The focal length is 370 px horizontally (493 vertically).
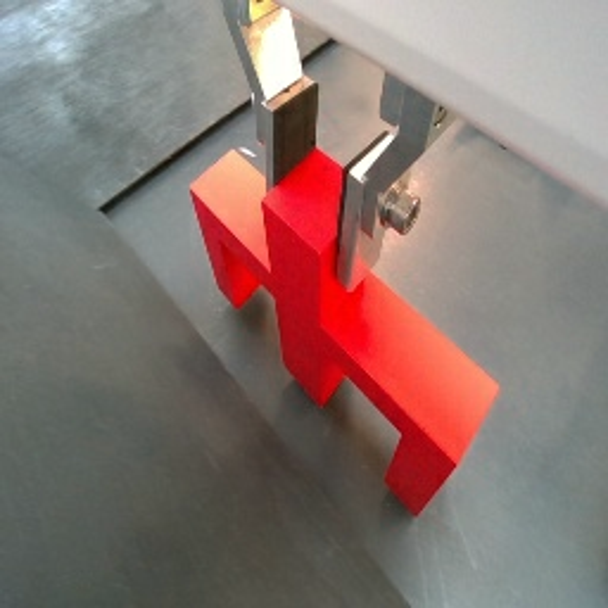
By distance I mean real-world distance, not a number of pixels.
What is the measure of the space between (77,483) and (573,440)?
235mm

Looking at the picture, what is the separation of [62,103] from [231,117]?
13.9 centimetres

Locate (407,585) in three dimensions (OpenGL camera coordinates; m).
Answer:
(0.052, -0.099, -0.174)

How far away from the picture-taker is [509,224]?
27.4 cm

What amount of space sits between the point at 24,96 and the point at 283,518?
295mm

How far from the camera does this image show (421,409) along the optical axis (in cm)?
14.4

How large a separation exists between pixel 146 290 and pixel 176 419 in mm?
95

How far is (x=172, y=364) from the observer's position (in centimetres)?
19.3

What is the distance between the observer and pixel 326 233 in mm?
139

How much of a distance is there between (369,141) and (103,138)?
22.2cm

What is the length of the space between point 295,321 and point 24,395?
110mm

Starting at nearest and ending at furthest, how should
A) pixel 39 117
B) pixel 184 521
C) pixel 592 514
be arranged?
pixel 184 521 < pixel 592 514 < pixel 39 117

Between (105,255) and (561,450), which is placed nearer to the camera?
(561,450)

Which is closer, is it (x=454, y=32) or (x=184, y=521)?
(x=454, y=32)

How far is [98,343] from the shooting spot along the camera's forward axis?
0.172 meters

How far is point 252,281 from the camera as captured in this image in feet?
0.809

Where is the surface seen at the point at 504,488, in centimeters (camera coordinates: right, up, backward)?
(10.8, -7.0, -19.1)

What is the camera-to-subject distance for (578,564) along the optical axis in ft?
0.569

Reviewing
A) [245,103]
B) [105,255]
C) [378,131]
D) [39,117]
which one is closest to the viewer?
[105,255]

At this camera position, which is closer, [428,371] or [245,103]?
[428,371]

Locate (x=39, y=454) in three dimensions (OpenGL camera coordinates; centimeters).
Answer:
(-8.1, -3.5, -11.6)

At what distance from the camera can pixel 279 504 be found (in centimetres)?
16.1

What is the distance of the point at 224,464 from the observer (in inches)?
6.30
